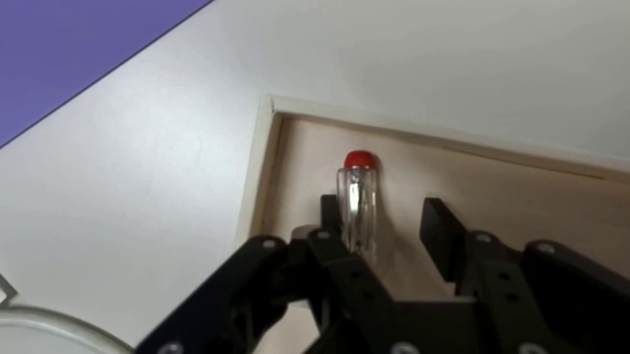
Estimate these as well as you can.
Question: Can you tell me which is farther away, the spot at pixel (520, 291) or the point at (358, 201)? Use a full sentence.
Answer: For the spot at pixel (520, 291) versus the point at (358, 201), the deeper object is the point at (358, 201).

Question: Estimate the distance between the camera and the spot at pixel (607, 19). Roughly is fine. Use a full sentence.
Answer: The image puts the spot at pixel (607, 19) at a depth of 18 cm.

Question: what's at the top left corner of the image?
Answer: a flat purple surface

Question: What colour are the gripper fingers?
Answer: The gripper fingers are black.

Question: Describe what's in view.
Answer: A black gripper is over a shallow pale wooden tray holding a small clear object with a red end, on a white surface with a purple area in one corner.

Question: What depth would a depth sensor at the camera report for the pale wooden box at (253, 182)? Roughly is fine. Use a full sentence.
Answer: The image puts the pale wooden box at (253, 182) at a depth of 18 cm.

